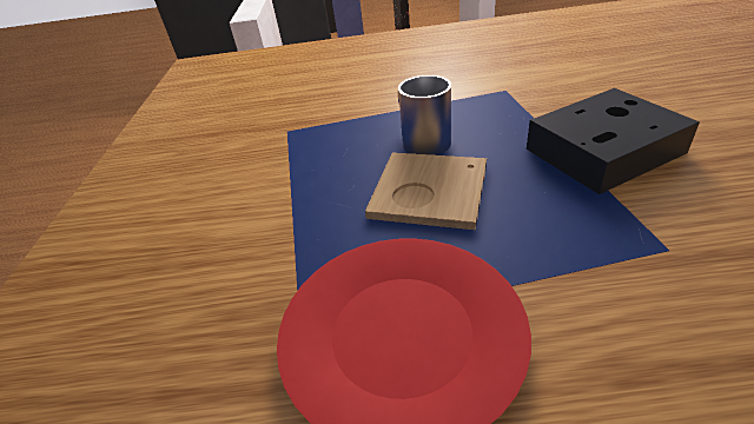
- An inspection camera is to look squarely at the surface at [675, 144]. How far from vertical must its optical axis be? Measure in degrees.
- 90°.
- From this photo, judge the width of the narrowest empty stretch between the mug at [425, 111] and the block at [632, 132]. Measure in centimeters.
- 10.1 centimetres.
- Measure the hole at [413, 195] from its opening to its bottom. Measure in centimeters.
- 0.5 centimetres.
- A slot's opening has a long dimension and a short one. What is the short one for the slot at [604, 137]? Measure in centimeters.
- 1.5 centimetres.
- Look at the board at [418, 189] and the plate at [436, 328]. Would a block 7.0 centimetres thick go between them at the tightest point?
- No.
